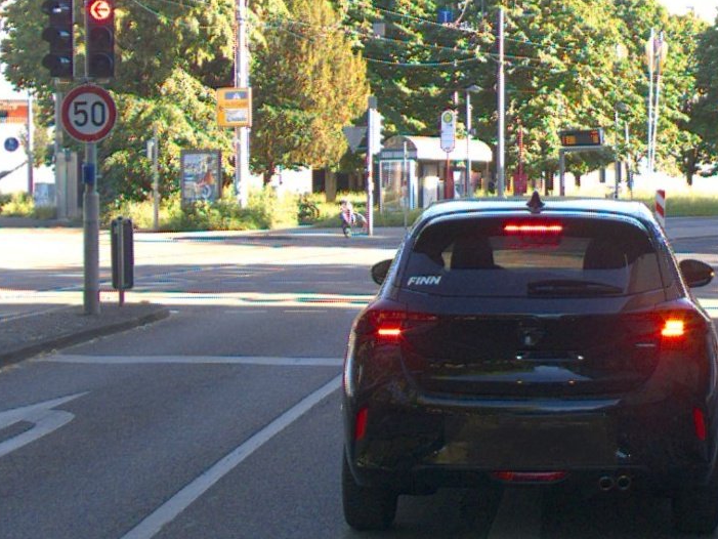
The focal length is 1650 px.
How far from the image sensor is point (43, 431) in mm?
10654

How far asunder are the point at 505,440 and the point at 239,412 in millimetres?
4672

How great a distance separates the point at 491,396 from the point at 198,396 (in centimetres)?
567

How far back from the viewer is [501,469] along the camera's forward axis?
6858mm

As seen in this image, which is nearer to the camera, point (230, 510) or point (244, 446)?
point (230, 510)

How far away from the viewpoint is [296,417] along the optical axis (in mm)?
11166

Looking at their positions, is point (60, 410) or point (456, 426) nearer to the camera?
point (456, 426)

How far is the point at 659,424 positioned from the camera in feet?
22.6

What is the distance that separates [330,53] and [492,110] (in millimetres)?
15055

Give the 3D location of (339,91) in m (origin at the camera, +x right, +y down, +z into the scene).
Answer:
(-0.73, -6.49, 63.94)

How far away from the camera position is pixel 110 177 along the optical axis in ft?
211

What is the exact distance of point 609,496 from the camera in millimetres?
7432

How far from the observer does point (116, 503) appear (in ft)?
26.7

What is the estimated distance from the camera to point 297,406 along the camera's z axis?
11723 millimetres

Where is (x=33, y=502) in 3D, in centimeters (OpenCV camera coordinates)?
(-154, 106, 827)

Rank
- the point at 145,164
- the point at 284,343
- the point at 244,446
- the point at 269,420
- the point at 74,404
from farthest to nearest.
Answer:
1. the point at 145,164
2. the point at 284,343
3. the point at 74,404
4. the point at 269,420
5. the point at 244,446

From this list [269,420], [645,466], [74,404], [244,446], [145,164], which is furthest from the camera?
[145,164]

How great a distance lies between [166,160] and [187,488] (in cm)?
5287

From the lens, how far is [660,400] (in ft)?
22.5

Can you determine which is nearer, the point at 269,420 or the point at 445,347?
the point at 445,347

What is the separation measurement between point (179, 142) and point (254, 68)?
4010 millimetres

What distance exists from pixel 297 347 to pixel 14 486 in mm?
6774

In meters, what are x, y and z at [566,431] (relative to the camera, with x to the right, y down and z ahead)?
(0.86, 0.64, 6.86)
